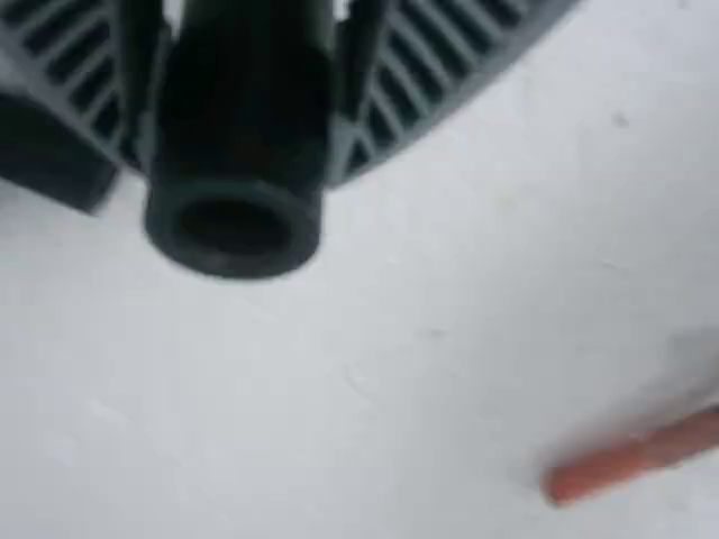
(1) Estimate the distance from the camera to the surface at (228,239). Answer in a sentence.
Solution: From the viewpoint of this photo, the surface at (228,239) is 11.6 centimeters away.
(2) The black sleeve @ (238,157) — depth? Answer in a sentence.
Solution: The black sleeve @ (238,157) lies at roughly 10.1 centimeters from the camera.
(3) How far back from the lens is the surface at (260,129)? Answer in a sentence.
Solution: The estimated depth of the surface at (260,129) from the camera is 10.4 centimeters.
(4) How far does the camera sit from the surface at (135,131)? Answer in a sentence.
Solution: The distance between the lens and the surface at (135,131) is 11.5 centimeters.
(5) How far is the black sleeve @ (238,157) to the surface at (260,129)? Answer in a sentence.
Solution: The vector from the black sleeve @ (238,157) to the surface at (260,129) has a length of 0.8 centimeters.
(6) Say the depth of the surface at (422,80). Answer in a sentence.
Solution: The picture puts the surface at (422,80) at a depth of 10.1 centimeters.
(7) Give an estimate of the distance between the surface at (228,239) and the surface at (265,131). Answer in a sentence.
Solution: A straight line from the surface at (228,239) to the surface at (265,131) would be 2.7 centimeters long.
